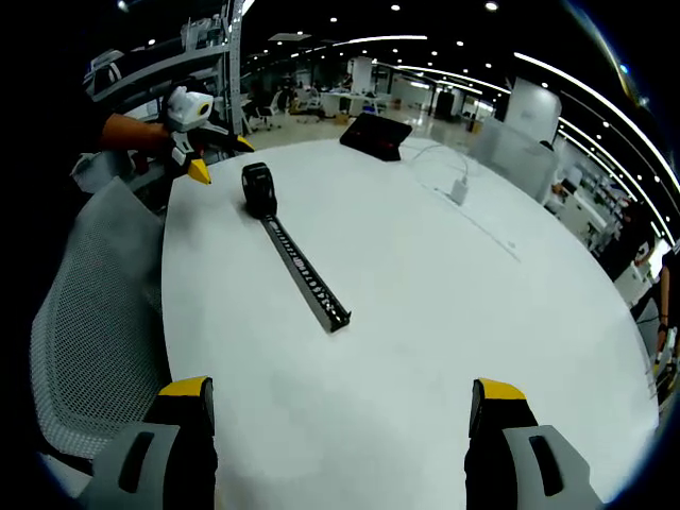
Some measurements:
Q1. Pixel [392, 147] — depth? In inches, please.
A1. 22.9in.

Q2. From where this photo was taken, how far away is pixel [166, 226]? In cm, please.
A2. 34.9cm.

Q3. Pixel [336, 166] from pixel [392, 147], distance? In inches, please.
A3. 7.9in.

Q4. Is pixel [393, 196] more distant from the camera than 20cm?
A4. Yes.

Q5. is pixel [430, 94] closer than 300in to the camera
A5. Yes.

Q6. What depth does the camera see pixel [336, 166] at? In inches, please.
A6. 20.6in.

